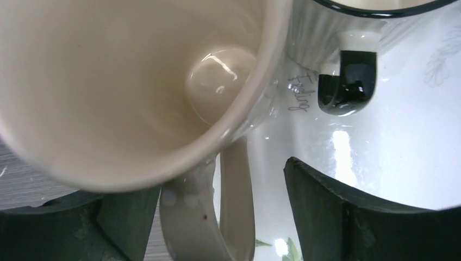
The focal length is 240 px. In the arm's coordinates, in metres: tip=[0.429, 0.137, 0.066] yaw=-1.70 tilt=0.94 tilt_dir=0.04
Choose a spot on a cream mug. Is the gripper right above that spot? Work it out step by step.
Cream mug: pixel (116, 66)
Where the gripper would land: (222, 161)
Error right in the picture ≈ -0.038 m
Error up in the picture ≈ 0.047 m
Picture right, in the arm's axes = (cos(yaw), sin(yaw)) = (cos(-1.70), sin(-1.70)) = (-0.129, -0.992)
Picture up, in the arm's axes = (-sin(yaw), cos(yaw)) = (0.992, -0.129)
Move = error right × picture right + error up × picture up = -0.038 × (-0.129, -0.992) + 0.047 × (0.992, -0.129) = (0.052, 0.032) m
Target = tip + move = (0.429, 0.137) + (0.052, 0.032) = (0.481, 0.169) m
Length of the move = √(0.052² + 0.032²) = 0.061 m
Lined up (within 0.02 m)? 0.061 ≥ 0.02, so no
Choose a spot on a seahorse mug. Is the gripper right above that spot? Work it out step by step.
Seahorse mug: pixel (344, 31)
Where the gripper would land: (222, 161)
Error right in the picture ≈ 0.062 m
Error up in the picture ≈ 0.055 m
Picture right, in the arm's axes = (cos(yaw), sin(yaw)) = (cos(-1.70), sin(-1.70)) = (-0.129, -0.992)
Picture up, in the arm's axes = (-sin(yaw), cos(yaw)) = (0.992, -0.129)
Move = error right × picture right + error up × picture up = 0.062 × (-0.129, -0.992) + 0.055 × (0.992, -0.129) = (0.047, -0.069) m
Target = tip + move = (0.429, 0.137) + (0.047, -0.069) = (0.476, 0.068) m
Length of the move = √(0.047² + (-0.069)²) = 0.083 m
Lined up (within 0.02 m)? 0.083 ≥ 0.02, so no
